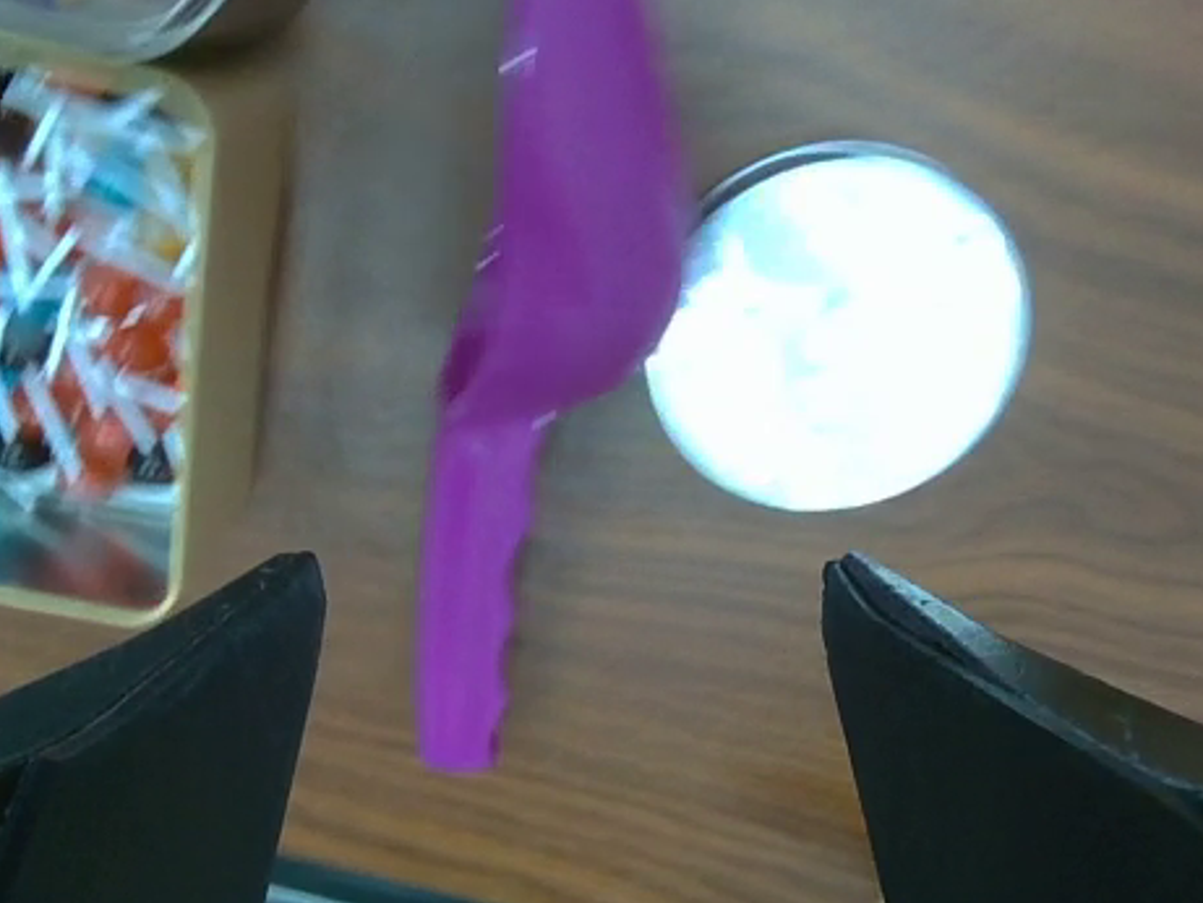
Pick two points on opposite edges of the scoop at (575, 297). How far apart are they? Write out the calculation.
Actual span: about 3.7 cm
Edges: (477, 280), (669, 314)
Span in pixels = sqrt((669 - 477)^2 + (314 - 280)^2) = 195 px
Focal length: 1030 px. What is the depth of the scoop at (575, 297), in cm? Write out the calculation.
Depth = focal length * actual span / span in pixels = 1030 * 3.7 / 195 = 19.5 cm
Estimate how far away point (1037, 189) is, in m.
0.232
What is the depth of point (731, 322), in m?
0.235
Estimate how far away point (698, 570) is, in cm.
27.3
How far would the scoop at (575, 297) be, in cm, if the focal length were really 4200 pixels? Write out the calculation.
Depth = focal length * actual span / span in pixels = 4200 * 3.7 / 195 = 79.7 cm
